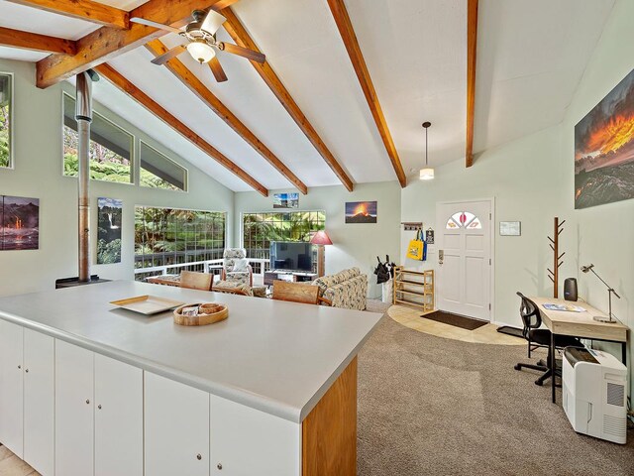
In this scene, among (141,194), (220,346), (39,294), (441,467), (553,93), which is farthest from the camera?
(141,194)

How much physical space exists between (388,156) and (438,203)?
54.9 inches

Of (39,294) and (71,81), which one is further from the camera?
(71,81)

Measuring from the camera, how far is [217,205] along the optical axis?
8031 mm

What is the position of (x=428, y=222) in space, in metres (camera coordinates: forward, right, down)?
(5.91, 2.21, -0.31)

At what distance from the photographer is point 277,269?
7.54m

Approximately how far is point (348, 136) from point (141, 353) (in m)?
4.58

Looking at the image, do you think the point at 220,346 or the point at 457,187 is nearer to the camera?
the point at 220,346

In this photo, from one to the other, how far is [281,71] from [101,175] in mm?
3937

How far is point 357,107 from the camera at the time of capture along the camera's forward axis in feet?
13.9

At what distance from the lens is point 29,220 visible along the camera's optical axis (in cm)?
444

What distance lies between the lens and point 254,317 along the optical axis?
1.77 m

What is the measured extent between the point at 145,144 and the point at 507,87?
6437 mm

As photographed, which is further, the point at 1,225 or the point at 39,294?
the point at 1,225

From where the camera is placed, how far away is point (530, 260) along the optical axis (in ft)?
15.1

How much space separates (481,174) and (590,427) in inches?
154

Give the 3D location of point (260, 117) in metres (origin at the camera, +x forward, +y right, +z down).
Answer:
(4.89, -0.94, -1.98)

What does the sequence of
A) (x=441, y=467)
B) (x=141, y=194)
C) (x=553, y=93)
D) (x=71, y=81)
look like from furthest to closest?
1. (x=141, y=194)
2. (x=71, y=81)
3. (x=553, y=93)
4. (x=441, y=467)

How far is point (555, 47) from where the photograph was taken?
3.01m

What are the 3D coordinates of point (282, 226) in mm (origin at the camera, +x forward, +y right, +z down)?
(8023, -921, -307)

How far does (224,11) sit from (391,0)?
1.69 m

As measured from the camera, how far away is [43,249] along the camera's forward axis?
460cm

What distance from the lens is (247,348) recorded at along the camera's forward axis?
129cm
